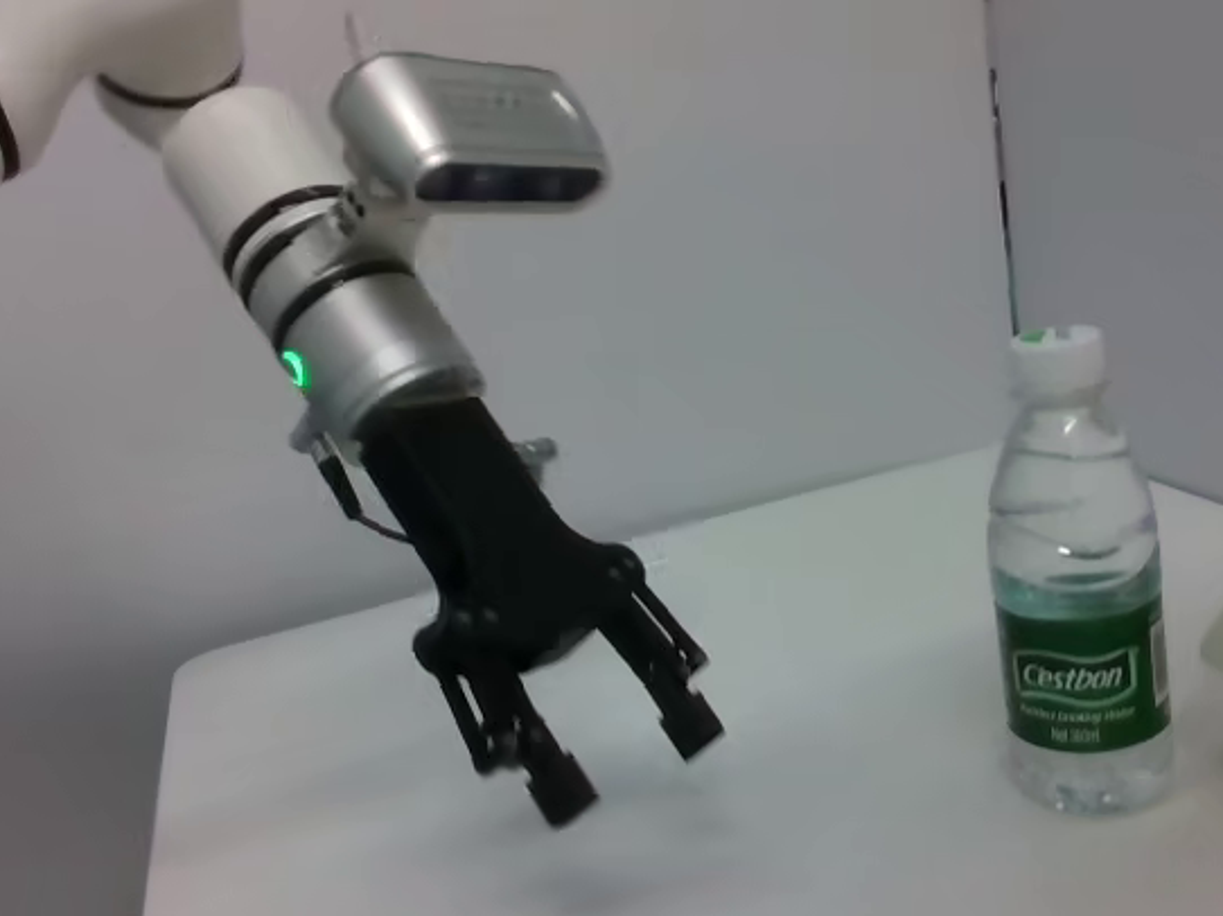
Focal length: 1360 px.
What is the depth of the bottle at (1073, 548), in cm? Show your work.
Real size ≈ 18.2 cm
Endpoints: (1054, 331), (1098, 814)
Apparent size = sqrt((1098 - 1054)^2 + (814 - 331)^2) = 485 px
Depth = focal length * real size / apparent size = 1360 * 18.2 / 485 = 51.0 cm
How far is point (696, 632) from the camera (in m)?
0.75
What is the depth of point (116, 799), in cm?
87.1
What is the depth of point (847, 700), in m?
0.64
